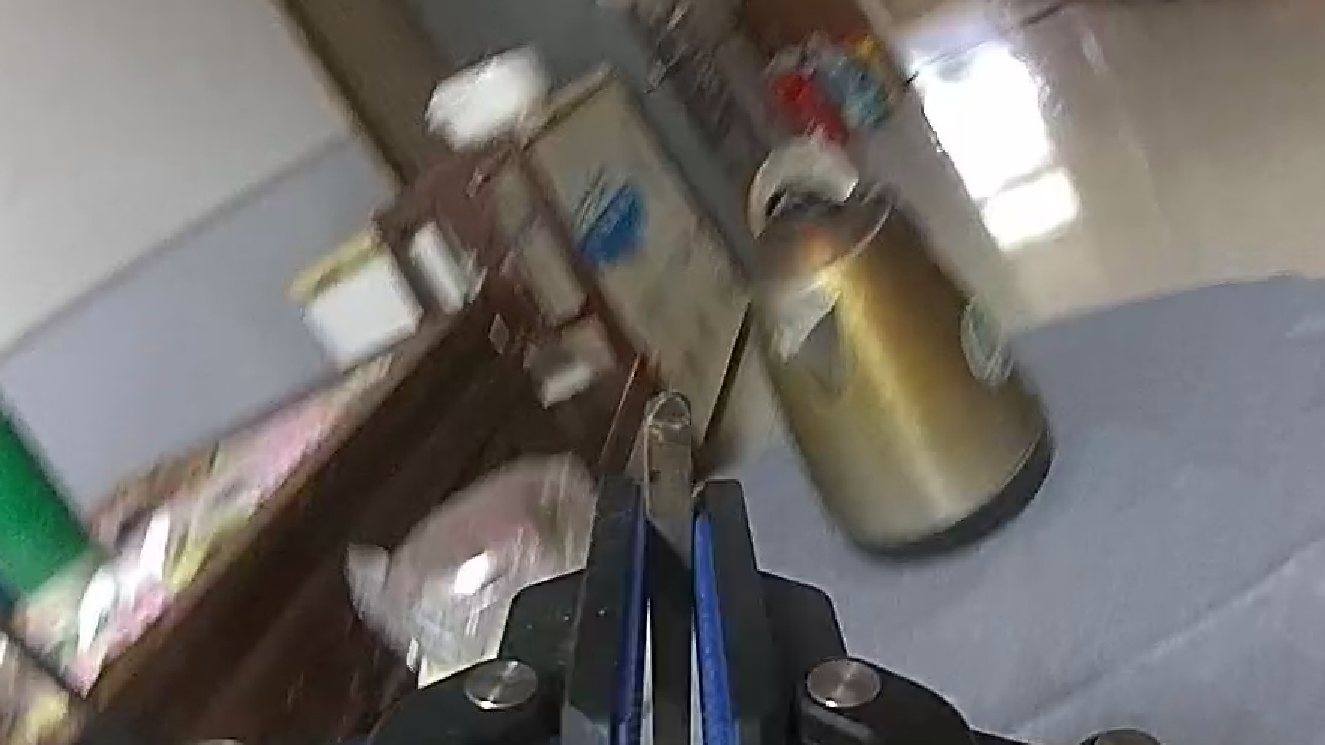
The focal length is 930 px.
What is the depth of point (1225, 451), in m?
0.443
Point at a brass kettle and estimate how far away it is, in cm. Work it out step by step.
Location: (923, 436)
Endpoints: (775, 393), (966, 298)
Apparent size = sqrt((966 - 775)**2 + (393 - 298)**2) = 213 px
True size ~ 12.4 cm
Distance from the camera = focal length * true size / apparent size = 930 * 12.4 / 213 = 54.1 cm
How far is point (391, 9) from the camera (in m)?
2.970
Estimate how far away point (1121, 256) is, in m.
1.875
